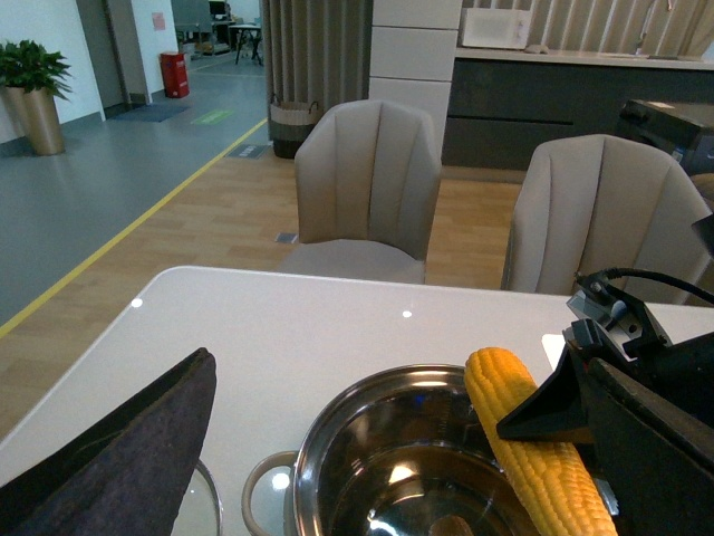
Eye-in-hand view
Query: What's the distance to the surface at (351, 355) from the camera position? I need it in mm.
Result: 638 mm.
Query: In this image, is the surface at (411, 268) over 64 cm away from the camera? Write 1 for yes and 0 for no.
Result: 1
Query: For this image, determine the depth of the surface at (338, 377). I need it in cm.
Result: 59.8 cm.
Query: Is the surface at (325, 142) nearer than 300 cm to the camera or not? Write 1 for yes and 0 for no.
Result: 1
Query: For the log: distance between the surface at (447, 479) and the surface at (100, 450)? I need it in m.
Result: 0.404 m.
